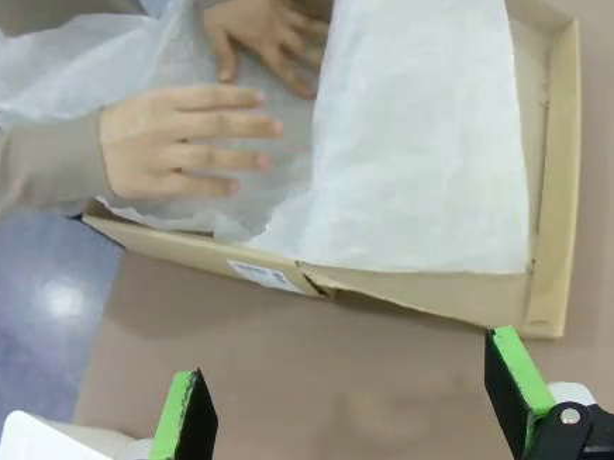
Kindly provide the distance between the box seen at (221, 258) and the spot at (207, 186). Measure in mm. Digits only. -> 65
Is the box seen at (221, 258) more distant from the camera than 600 millimeters? (Y/N) -> N.
I want to know how far the spot at (11, 275) is from the spot at (586, 331). Measure in mm. Digits only. -> 2057
How much is the distance from the spot at (14, 363) to the spot at (11, 386) in mm? Digits only. -> 91
Can you tell how far the spot at (594, 441) is from the camera in mm? Digits only. -> 89
Quick one: depth of the spot at (586, 331) in mm? Digits only. -> 403
